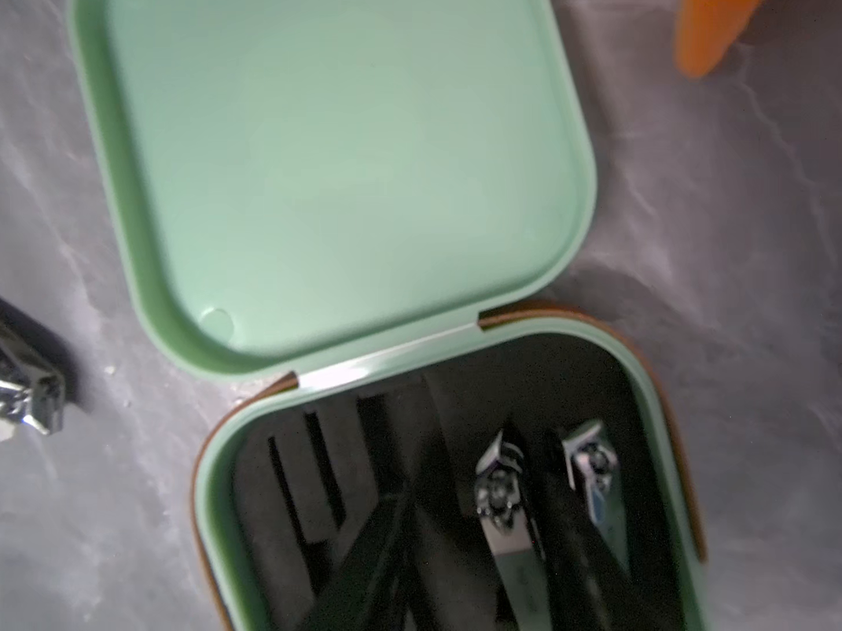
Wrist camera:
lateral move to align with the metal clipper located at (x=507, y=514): 1cm to the right
